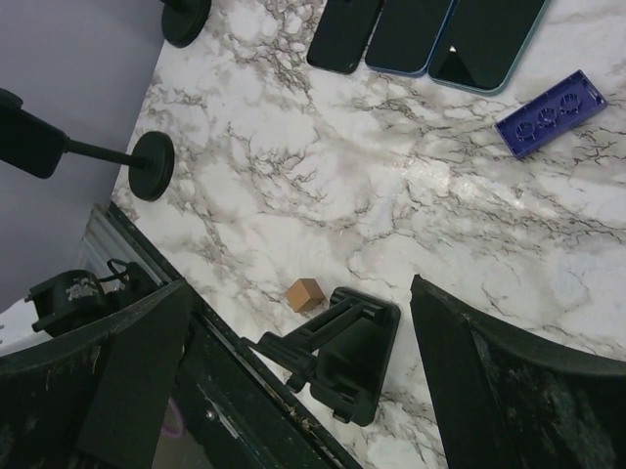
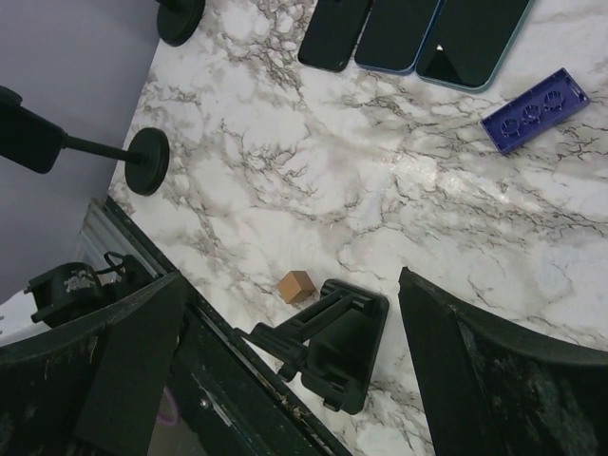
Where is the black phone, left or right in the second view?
Right.
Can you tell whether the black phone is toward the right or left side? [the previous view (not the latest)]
Right.
